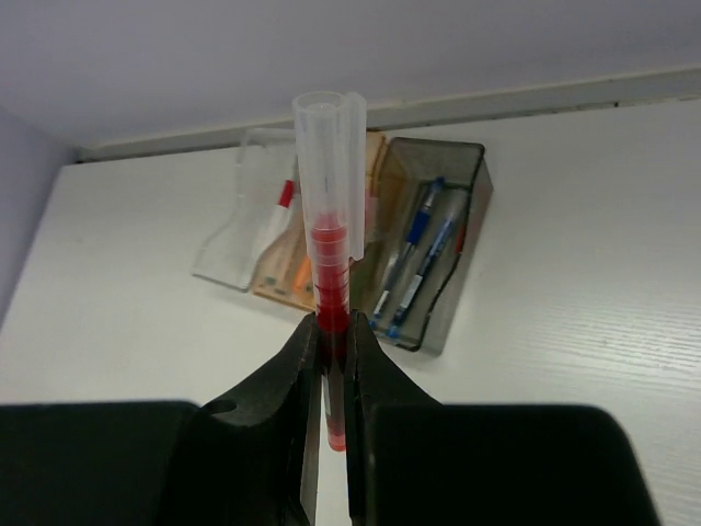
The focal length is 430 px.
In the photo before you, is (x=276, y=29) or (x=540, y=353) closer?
(x=540, y=353)

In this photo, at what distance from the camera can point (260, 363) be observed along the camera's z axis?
429mm

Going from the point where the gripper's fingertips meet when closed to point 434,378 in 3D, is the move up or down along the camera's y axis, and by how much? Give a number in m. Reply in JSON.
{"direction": "down", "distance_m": 0.071}

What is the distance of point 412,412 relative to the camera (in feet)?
0.108

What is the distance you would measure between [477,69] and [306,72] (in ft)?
0.553

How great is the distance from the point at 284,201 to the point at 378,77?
0.155 meters

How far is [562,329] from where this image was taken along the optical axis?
318 mm

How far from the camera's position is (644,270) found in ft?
1.001

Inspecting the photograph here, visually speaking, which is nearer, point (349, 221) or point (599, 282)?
point (349, 221)

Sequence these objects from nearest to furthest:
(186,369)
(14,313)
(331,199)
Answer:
(331,199) → (186,369) → (14,313)

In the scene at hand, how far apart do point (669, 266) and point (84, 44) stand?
1.937 feet

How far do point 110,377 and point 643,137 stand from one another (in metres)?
0.601

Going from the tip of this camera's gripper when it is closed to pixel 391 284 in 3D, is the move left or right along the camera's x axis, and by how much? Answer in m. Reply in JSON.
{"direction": "right", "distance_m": 0.038}

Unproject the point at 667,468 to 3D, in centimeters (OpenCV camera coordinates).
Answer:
(19.7, 12.6, 26.7)

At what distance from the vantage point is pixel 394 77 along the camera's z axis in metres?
0.419

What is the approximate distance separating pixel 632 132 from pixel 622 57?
0.062 meters

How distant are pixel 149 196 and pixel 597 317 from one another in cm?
55.1

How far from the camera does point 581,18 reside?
1.035ft

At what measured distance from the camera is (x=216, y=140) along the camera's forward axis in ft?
1.865

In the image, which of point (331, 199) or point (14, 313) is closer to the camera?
point (331, 199)

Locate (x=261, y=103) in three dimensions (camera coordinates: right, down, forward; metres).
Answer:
(-0.108, -0.191, 0.508)

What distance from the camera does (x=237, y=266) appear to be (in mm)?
480

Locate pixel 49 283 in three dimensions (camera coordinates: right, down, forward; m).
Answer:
(-0.453, 0.025, 0.640)

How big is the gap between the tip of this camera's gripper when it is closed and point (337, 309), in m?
0.026

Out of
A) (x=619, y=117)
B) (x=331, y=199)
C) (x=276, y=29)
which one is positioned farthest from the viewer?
(x=276, y=29)

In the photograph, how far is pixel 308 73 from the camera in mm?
440

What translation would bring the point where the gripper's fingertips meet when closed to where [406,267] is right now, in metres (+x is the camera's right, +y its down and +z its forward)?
(0.052, -0.018, 0.224)
